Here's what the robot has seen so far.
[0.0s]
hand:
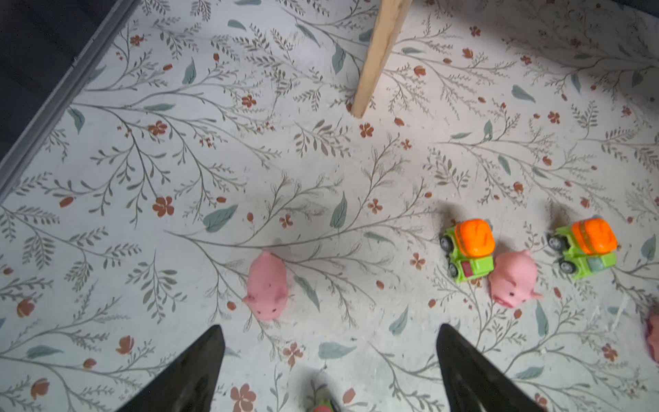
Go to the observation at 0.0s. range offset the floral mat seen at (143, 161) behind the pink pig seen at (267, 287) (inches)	1.6
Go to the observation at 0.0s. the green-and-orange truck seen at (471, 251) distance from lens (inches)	7.6
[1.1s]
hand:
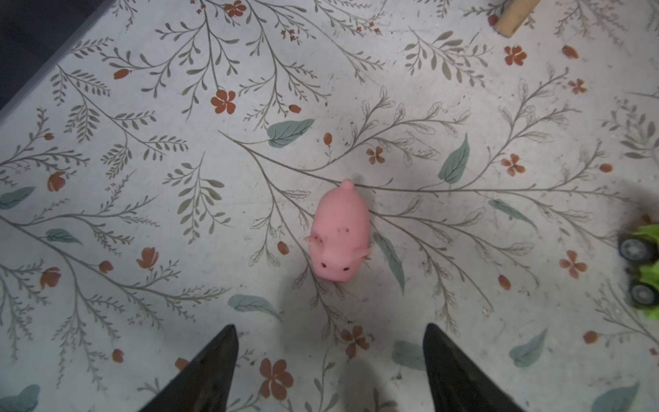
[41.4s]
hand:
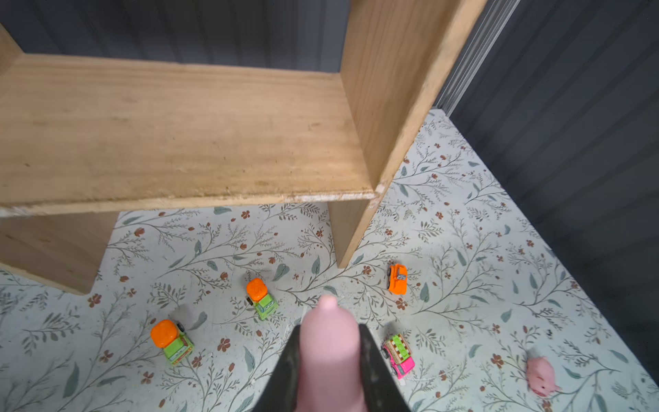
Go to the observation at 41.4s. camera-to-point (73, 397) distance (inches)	11.0
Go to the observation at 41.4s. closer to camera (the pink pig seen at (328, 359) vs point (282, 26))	pink pig seen at (328, 359)
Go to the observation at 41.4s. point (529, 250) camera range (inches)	18.9
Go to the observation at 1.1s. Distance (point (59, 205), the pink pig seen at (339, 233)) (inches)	7.0
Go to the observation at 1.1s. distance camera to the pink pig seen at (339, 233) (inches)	4.5
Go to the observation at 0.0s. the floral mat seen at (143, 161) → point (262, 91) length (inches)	5.1
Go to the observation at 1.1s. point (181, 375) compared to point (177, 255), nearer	point (181, 375)
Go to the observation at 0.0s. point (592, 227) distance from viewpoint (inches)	8.1
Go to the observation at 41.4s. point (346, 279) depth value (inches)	15.7
